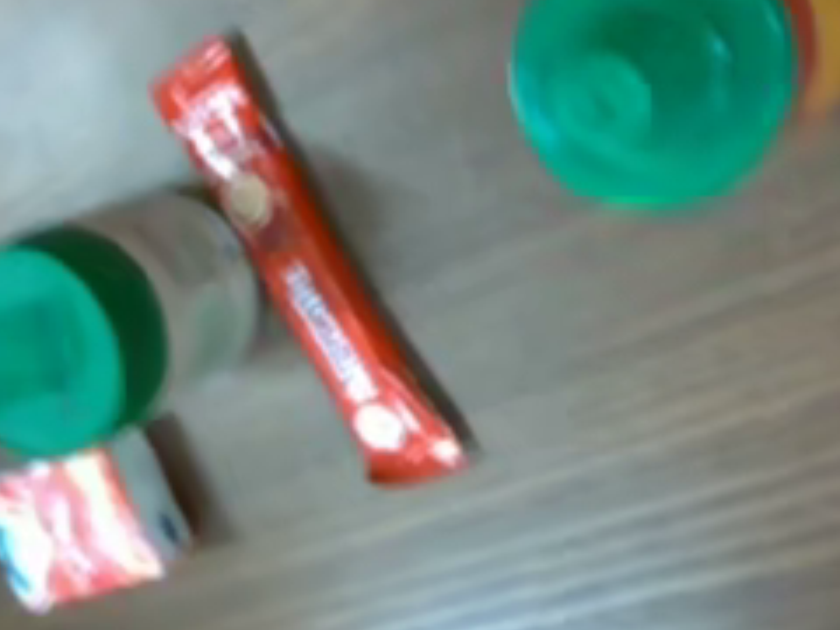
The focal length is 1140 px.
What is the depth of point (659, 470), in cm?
33.6
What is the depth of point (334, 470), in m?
0.386
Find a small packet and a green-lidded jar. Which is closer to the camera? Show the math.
Small packet: at (225, 127), depth ≈ 36.4 cm
Green-lidded jar: at (99, 313), depth ≈ 30.7 cm
Depths: 30.7 < 36.4
Closer: green-lidded jar
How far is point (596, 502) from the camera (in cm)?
34.7
